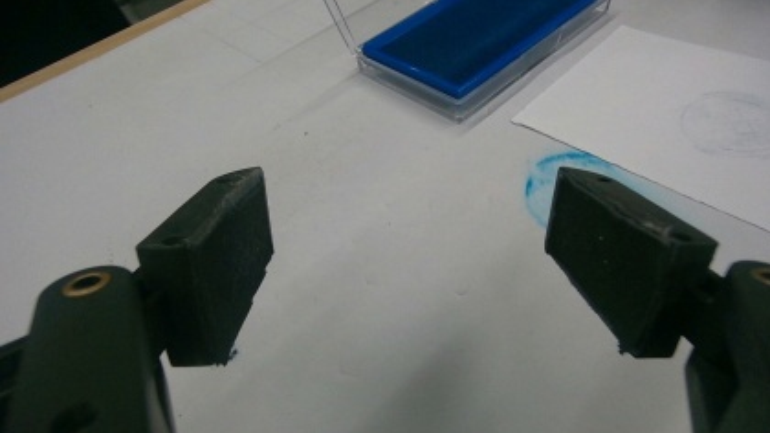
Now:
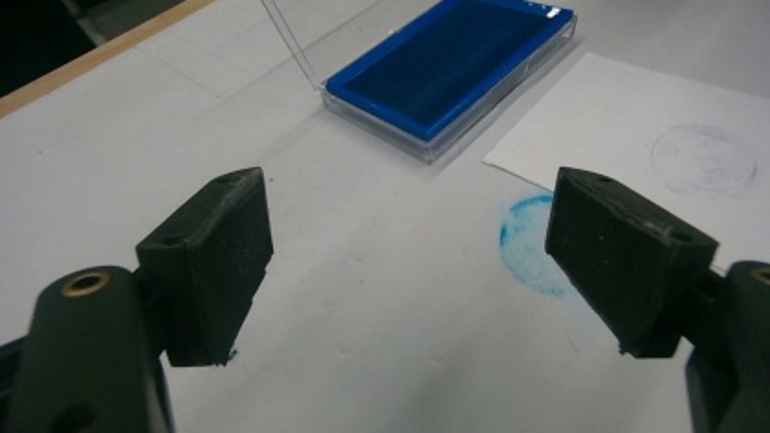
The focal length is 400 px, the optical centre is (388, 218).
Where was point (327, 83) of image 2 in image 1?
[363, 46]
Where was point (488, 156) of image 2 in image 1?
[517, 117]
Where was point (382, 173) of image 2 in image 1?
[413, 130]
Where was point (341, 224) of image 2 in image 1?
[372, 173]
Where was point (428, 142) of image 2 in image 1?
[459, 100]
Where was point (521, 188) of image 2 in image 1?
[548, 145]
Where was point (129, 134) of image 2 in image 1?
[172, 93]
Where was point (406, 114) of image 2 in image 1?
[439, 75]
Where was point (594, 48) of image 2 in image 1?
[628, 22]
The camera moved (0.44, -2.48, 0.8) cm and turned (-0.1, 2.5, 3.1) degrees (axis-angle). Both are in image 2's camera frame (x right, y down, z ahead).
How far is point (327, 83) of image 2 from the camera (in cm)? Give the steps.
In image 1: (363, 46)
Lens distortion: small
Without the rotation = (363, 46) rotated by (0.1, -2.5, -3.1) degrees = (336, 47)
Parallax in y = 47 − 83 = -36 px
Pixels from centre = 47 − 218 = -171 px
Depth = (focal length × move down − pixels from centre × move ahead) ÷ parallax = (400 × (-2.48) − (-171) × 0.8) ÷ (-36) = (-992 − (-136.8)) ÷ (-36) = -855.2 ÷ (-36) = 23.8 cm
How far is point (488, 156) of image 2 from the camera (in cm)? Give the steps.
In image 1: (517, 117)
Lens distortion: small
Without the rotation = (517, 117) rotated by (0.1, -2.5, -3.1) degrees = (492, 111)
Parallax in y = 111 − 156 = -45 px
Pixels from centre = 111 − 218 = -107 px
Depth = (focal length × move down − pixels from centre × move ahead) ÷ parallax = (400 × (-2.48) − (-107) × 0.8) ÷ (-45) = (-992 − (-85.6)) ÷ (-45) = -906.4 ÷ (-45) = 20.1 cm
